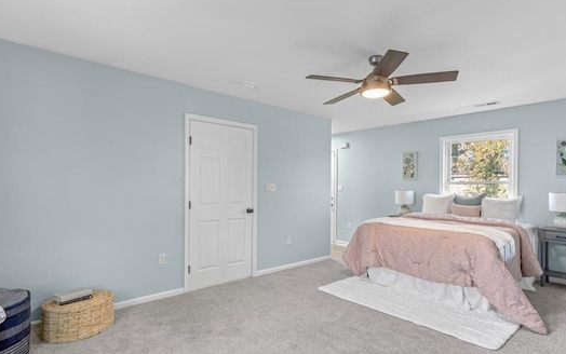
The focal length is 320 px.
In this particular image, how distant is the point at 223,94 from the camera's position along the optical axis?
13.5 feet

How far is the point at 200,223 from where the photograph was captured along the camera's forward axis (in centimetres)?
387

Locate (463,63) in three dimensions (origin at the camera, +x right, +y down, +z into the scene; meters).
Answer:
(1.68, -1.05, 2.95)

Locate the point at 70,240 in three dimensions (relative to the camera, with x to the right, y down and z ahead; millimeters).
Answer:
(-1928, 582, 2990)

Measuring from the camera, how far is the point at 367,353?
2280 millimetres

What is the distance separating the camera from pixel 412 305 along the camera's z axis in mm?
3126

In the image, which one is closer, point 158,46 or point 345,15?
point 345,15

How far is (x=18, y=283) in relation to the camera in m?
2.74

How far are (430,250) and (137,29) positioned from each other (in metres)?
3.33

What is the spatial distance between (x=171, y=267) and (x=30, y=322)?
50.9 inches

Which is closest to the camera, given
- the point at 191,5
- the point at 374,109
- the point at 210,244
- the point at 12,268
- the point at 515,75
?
the point at 191,5

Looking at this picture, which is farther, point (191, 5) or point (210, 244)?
point (210, 244)

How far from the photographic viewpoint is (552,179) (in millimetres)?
4053

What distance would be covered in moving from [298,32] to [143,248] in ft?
8.57

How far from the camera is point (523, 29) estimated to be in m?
2.31

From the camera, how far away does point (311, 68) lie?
10.4 ft

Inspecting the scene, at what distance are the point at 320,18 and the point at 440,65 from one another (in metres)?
1.40

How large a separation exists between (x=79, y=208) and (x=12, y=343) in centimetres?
120

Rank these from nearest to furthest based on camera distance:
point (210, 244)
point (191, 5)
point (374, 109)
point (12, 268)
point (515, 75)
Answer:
point (191, 5) < point (12, 268) < point (515, 75) < point (210, 244) < point (374, 109)

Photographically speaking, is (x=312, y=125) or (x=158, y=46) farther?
(x=312, y=125)

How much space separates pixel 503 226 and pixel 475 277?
1163 mm

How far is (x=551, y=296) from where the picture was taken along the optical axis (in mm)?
3412

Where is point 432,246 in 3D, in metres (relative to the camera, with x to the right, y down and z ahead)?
(1.57, 0.73, 3.26)
